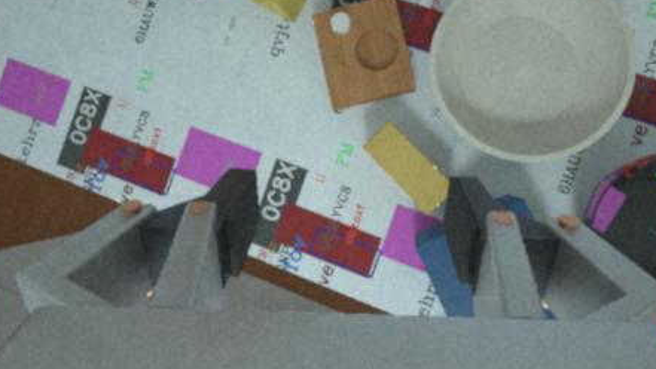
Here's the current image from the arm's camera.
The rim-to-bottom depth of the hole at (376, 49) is 0.7 cm.
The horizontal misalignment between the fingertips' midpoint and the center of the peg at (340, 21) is 11.2 cm.
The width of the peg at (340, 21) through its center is 1.3 cm.
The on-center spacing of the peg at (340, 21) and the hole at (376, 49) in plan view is 3.1 cm.
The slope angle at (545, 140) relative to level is 51°.
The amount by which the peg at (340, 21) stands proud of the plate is 0.7 cm.
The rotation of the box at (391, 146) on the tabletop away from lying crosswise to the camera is 46°.
